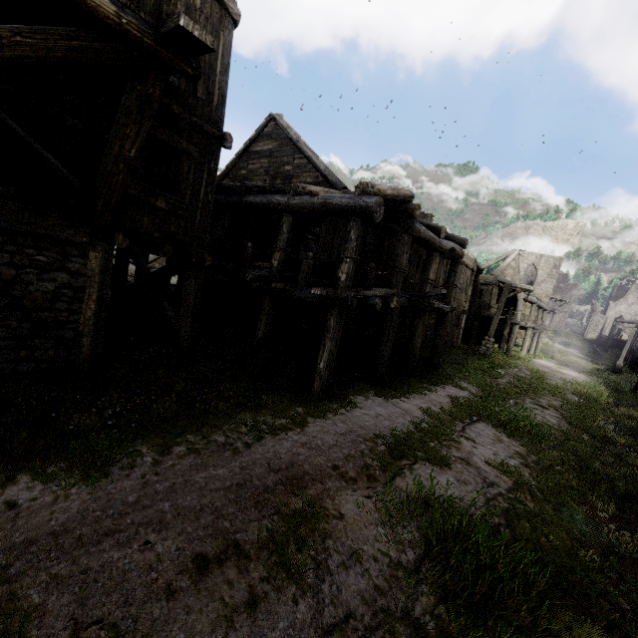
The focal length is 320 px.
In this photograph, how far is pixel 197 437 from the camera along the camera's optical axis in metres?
5.05

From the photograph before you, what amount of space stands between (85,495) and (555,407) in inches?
533

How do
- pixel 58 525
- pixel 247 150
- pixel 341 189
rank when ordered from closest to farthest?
1. pixel 58 525
2. pixel 341 189
3. pixel 247 150

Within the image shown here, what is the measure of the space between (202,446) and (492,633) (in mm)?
3920

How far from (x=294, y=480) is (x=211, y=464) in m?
1.17

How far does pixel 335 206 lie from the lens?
310 inches

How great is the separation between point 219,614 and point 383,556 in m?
1.80

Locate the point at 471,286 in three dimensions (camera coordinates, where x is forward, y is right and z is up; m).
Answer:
(21.31, 10.16, 2.16)

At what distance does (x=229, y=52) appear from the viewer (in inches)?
285

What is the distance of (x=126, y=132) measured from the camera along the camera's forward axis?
4.88 meters

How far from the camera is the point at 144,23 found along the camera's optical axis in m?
3.98

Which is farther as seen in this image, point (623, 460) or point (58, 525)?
point (623, 460)

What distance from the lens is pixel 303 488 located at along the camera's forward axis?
4.14 metres

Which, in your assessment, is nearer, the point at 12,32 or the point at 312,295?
the point at 12,32

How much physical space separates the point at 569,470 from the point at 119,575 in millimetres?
8010

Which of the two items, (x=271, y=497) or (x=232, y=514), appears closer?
(x=232, y=514)

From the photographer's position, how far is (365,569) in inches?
134

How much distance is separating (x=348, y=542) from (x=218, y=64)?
9300 mm

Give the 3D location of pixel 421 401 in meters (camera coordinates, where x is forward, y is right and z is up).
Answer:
(8.44, 2.70, -2.18)

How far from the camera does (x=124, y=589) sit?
2746 mm

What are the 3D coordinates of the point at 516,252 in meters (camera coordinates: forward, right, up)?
(29.06, 18.03, 6.04)

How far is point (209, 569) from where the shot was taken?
3.07 m

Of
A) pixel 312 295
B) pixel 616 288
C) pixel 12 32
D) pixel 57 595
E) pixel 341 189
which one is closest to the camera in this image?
pixel 57 595
